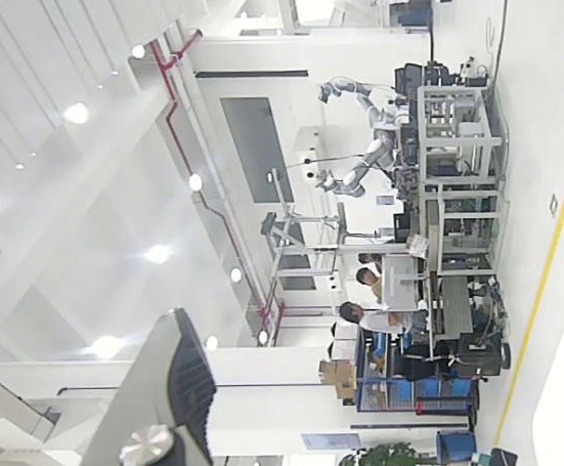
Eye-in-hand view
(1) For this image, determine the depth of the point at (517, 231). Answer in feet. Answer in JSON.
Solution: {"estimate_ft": 11.3}
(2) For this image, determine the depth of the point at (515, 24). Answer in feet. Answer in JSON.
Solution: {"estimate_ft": 11.4}
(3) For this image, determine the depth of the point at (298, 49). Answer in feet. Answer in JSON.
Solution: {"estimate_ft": 22.4}
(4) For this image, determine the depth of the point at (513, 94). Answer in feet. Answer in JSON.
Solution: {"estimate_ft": 11.9}
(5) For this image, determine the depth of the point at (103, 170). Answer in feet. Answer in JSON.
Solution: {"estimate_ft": 16.6}
